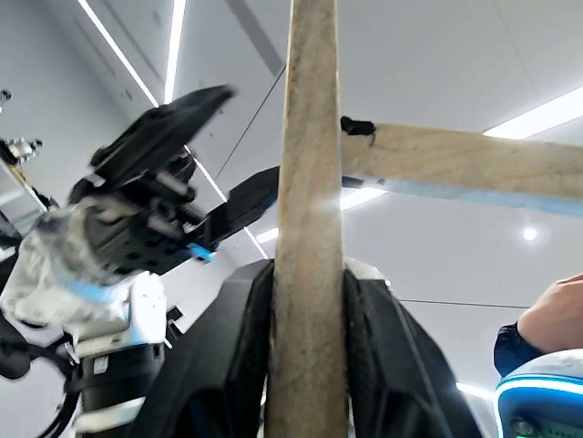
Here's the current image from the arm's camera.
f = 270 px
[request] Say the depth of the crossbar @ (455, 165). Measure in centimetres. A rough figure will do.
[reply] roughly 10 centimetres
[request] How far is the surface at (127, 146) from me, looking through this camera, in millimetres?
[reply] roughly 131 millimetres
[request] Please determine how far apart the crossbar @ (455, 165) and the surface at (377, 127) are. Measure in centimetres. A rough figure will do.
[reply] roughly 3 centimetres
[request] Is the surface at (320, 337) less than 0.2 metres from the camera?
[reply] yes
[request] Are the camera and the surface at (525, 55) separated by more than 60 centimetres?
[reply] yes
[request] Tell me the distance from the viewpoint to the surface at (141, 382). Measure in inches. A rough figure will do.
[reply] roughly 8 inches
